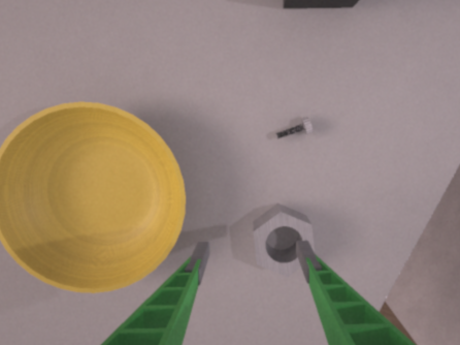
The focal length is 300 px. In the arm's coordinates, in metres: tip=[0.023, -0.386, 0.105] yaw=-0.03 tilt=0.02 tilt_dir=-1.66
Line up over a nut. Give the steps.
Nut: pixel (285, 256)
Going straight down, the gripper lands at: (252, 214)
Offset right in the picture ≈ 0.023 m
Offset up in the picture ≈ -0.026 m
Picture right, in the arm's axes = (cos(yaw), sin(yaw)) = (cos(-0.03), sin(-0.03)) = (1.000, -0.030)
Picture up, in the arm's axes = (-sin(yaw), cos(yaw)) = (0.030, 1.000)
Move = offset right * picture right + offset up * picture up = 0.023 * (1.000, -0.030) + (-0.026) * (0.030, 1.000) = (0.022, -0.027) m
Goal = tip + move = (0.023, -0.386) + (0.022, -0.027) = (0.045, -0.413) m
Distance to move = sqrt(0.022^2 + (-0.027)^2) = 0.035 m
Lined up before moving (within 0.02 m)? 0.035 >= 0.02, so no
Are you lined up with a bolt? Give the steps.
Bolt: pixel (297, 128)
Going straight down, the gripper lands at: (252, 214)
Offset right in the picture ≈ 0.030 m
Offset up in the picture ≈ 0.062 m
Picture right, in the arm's axes = (cos(yaw), sin(yaw)) = (cos(-0.03), sin(-0.03)) = (1.000, -0.030)
Picture up, in the arm's axes = (-sin(yaw), cos(yaw)) = (0.030, 1.000)
Move = offset right * picture right + offset up * picture up = 0.030 * (1.000, -0.030) + 0.062 * (0.030, 1.000) = (0.032, 0.061) m
Goal = tip + move = (0.023, -0.386) + (0.032, 0.061) = (0.055, -0.325) m
Distance to move = sqrt(0.032^2 + 0.061^2) = 0.069 m
Lined up (within 0.02 m)? 0.069 >= 0.02, so no
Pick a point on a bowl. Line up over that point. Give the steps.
Bowl: pixel (86, 197)
Going straight down, the gripper lands at: (252, 214)
Offset right in the picture ≈ -0.113 m
Offset up in the picture ≈ 0.014 m
Picture right, in the arm's axes = (cos(yaw), sin(yaw)) = (cos(-0.03), sin(-0.03)) = (1.000, -0.030)
Picture up, in the arm's axes = (-sin(yaw), cos(yaw)) = (0.030, 1.000)
Move = offset right * picture right + offset up * picture up = -0.113 * (1.000, -0.030) + 0.014 * (0.030, 1.000) = (-0.113, 0.017) m
Goal = tip + move = (0.023, -0.386) + (-0.113, 0.017) = (-0.090, -0.369) m
Distance to move = sqrt((-0.113)^2 + 0.017^2) = 0.114 m
Lined up before moving (within 0.02 m)? 0.114 >= 0.02, so no
